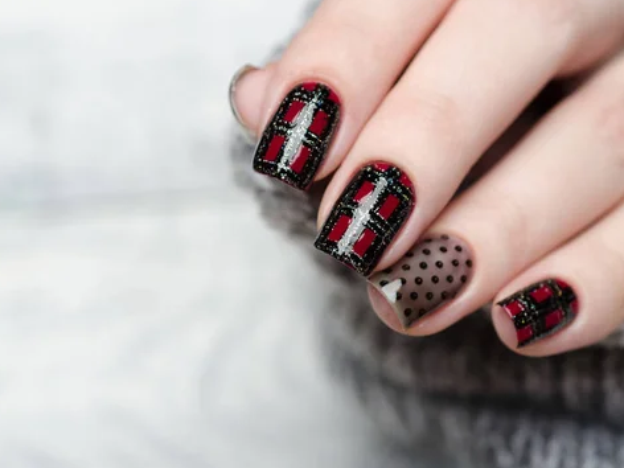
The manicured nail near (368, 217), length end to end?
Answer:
roughly 1.3cm
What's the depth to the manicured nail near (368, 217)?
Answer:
roughly 16.7cm
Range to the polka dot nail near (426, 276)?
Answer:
roughly 17.0cm
